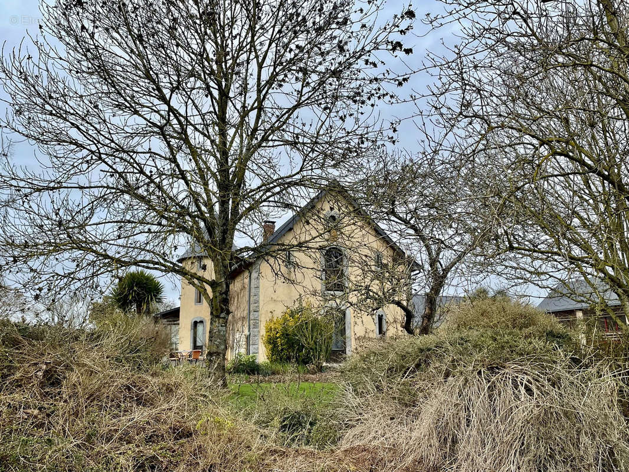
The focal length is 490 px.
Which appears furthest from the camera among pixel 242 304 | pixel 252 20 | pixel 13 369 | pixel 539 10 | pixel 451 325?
pixel 242 304

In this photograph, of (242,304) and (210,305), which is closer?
(210,305)

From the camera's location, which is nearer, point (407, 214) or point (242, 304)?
point (407, 214)

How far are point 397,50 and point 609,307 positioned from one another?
4.50 meters

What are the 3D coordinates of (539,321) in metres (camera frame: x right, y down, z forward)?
(4.93, 1.88, 10.74)

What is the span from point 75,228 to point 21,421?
10.5 ft

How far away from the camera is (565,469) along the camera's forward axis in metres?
4.40

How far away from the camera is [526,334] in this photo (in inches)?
245

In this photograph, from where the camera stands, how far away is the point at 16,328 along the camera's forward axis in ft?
18.4

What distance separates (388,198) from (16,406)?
465cm

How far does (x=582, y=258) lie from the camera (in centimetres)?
494

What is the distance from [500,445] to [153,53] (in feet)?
24.6

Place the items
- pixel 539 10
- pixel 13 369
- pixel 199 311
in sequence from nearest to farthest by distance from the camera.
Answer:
1. pixel 539 10
2. pixel 13 369
3. pixel 199 311

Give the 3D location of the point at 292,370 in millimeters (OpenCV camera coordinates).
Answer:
(-612, 3814, 13906)

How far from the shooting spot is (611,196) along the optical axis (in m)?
5.00

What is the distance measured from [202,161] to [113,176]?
1499 millimetres

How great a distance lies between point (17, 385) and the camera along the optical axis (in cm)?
511

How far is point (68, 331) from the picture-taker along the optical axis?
5941 mm

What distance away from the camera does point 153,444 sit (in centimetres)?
490

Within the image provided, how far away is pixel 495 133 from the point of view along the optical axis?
18.1 feet

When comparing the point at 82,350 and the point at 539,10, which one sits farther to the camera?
the point at 82,350

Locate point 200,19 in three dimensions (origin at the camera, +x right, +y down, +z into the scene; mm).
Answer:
(-1905, -3628, 8211)

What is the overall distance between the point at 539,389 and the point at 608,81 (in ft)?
10.6
